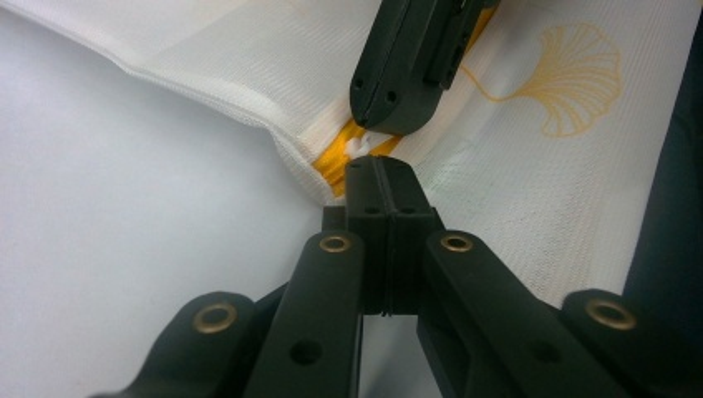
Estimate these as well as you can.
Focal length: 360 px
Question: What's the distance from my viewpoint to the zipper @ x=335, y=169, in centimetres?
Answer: 10.5 centimetres

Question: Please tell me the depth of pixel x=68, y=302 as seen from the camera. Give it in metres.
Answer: 0.098 metres

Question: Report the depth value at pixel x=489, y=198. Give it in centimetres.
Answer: 11.5 centimetres

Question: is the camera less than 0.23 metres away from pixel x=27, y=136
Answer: Yep

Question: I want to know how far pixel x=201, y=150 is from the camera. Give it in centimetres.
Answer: 12.4 centimetres

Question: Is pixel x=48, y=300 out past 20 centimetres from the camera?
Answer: Nope

